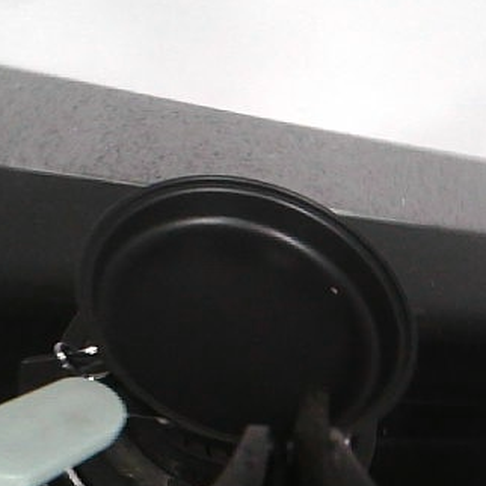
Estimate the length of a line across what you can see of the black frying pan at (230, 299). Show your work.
Actual size: about 16.2 cm
Edge pixels: (80, 308), (408, 308)
Size in pixels = 408 - 80 = 328 px
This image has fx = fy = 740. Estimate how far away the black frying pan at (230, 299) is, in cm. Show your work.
Distance from the camera = focal length * actual size / size in pixels = 740 * 16.2 / 328 = 36.5 cm
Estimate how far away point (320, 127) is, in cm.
61.1
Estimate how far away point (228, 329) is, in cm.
36.5
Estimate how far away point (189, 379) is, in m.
0.335
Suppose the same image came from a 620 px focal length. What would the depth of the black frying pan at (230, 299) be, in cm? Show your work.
Distance from the camera = focal length * actual size / size in pixels = 620 * 16.2 / 328 = 30.6 cm
